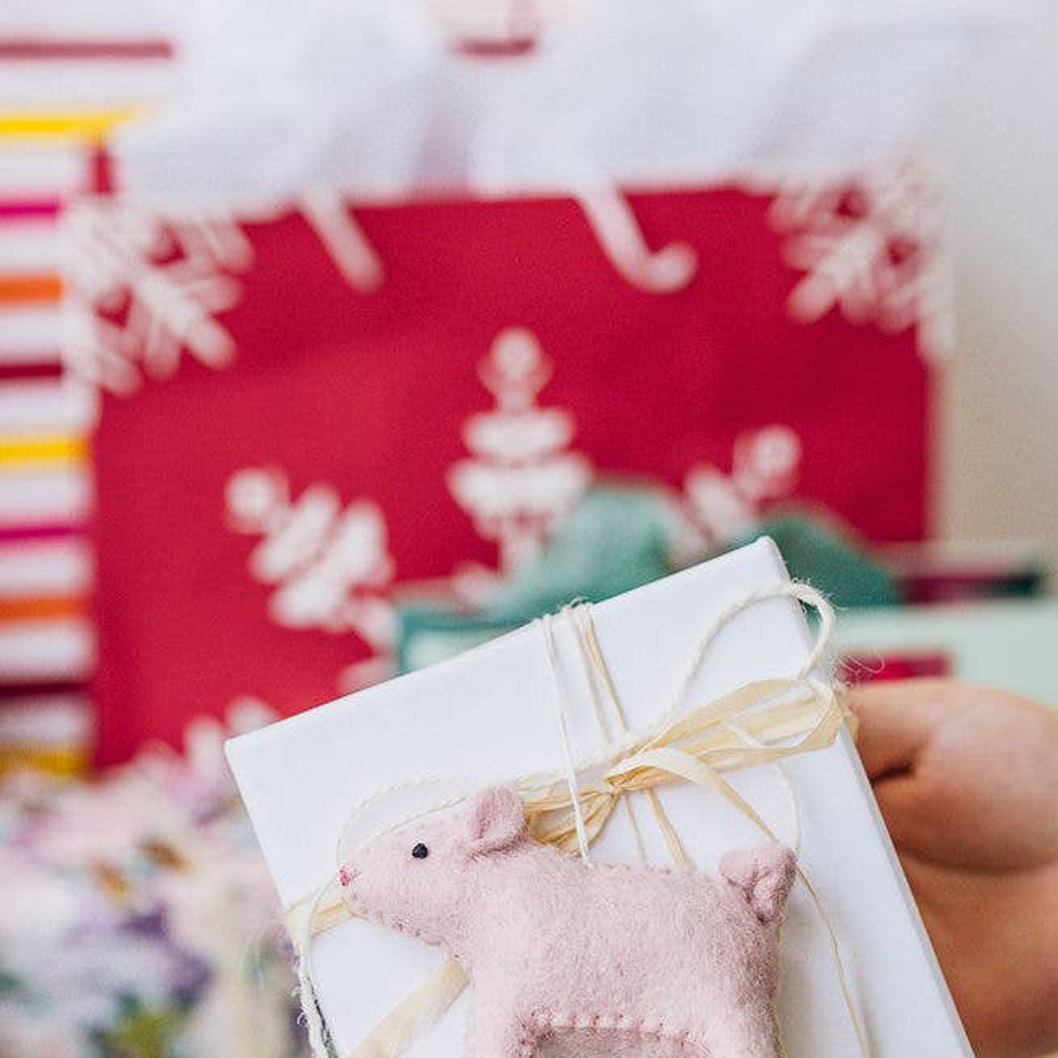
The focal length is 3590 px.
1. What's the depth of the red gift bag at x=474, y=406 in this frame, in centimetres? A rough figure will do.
123
